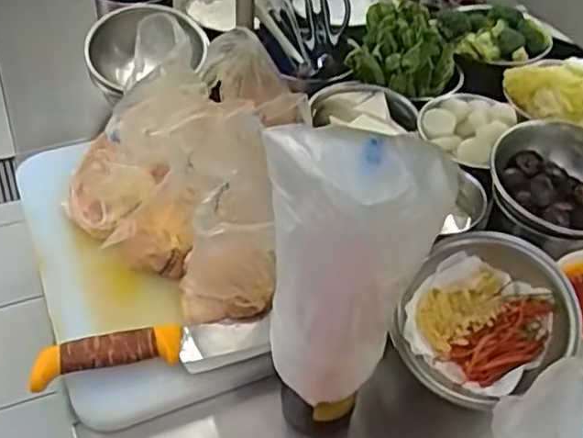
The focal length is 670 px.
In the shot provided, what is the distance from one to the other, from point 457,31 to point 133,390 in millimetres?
668

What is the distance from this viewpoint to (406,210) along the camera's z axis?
437 millimetres

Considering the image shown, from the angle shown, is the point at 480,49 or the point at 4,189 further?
the point at 4,189

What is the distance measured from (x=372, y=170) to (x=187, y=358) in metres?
0.309

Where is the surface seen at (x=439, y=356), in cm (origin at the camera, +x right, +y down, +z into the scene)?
(13.8, 12.9, 63.2)

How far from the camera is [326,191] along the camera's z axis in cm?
43.0

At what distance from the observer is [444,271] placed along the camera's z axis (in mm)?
650

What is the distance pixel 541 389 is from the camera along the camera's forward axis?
0.458 metres

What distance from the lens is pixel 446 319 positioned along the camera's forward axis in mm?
647

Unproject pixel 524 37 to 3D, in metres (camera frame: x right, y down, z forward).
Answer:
(0.319, -0.248, 0.929)

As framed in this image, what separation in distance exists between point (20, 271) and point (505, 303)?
157.5cm

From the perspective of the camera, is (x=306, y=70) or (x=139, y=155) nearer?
(x=139, y=155)

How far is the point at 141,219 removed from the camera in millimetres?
716

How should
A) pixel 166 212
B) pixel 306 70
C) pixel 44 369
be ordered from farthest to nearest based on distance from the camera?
pixel 306 70 > pixel 166 212 > pixel 44 369

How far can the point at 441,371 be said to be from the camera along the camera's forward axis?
62.2 cm

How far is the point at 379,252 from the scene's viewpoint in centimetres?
45.0

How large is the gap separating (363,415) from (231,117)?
0.358 metres

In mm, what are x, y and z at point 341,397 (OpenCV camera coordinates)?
(42, 149, 563)

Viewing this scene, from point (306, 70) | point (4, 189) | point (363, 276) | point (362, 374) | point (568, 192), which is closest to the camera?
point (363, 276)

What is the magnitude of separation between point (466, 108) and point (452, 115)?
0.73 inches

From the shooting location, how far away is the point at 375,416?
722mm

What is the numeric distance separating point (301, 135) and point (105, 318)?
0.414 metres

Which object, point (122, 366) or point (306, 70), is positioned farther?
point (306, 70)
